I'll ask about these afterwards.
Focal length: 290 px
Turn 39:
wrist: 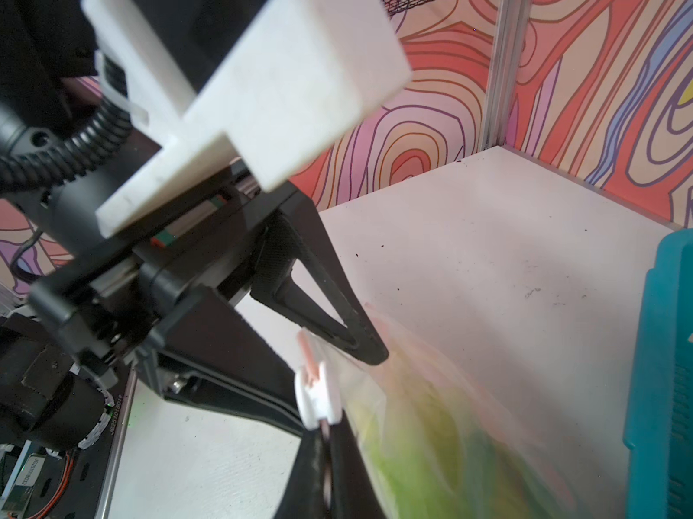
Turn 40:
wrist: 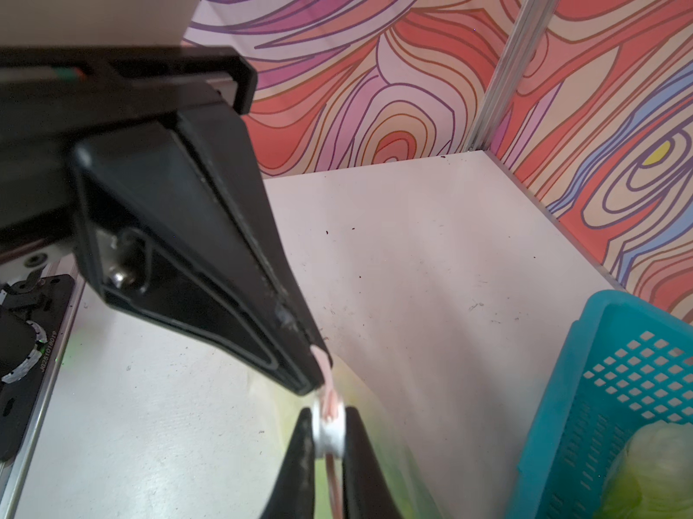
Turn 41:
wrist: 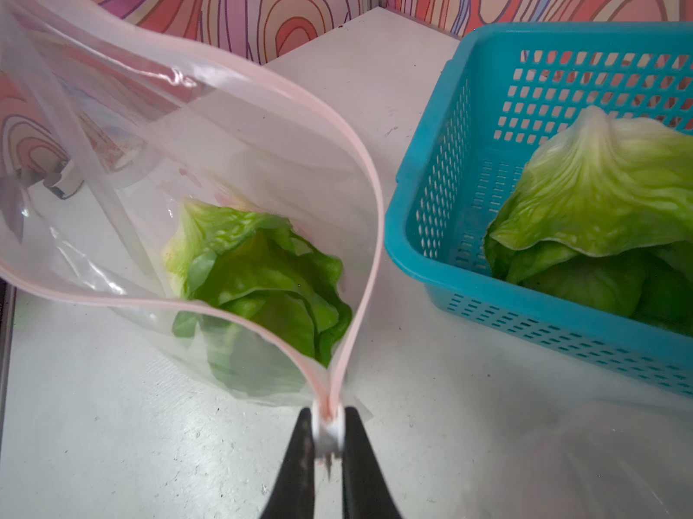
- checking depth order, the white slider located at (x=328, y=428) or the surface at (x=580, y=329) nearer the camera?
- It's the white slider located at (x=328, y=428).
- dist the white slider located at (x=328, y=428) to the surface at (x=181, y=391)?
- Approximately 223 millimeters.
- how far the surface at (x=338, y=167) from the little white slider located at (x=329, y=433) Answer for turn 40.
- Straight line: 591 millimeters.
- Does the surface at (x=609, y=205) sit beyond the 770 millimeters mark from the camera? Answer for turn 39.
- No.
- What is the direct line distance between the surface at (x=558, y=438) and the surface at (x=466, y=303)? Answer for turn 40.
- That's roughly 198 millimeters.
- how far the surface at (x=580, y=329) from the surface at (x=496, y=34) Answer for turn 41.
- Estimated: 264 millimeters.
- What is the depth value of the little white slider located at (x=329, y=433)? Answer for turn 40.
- I'd say 82 millimeters.
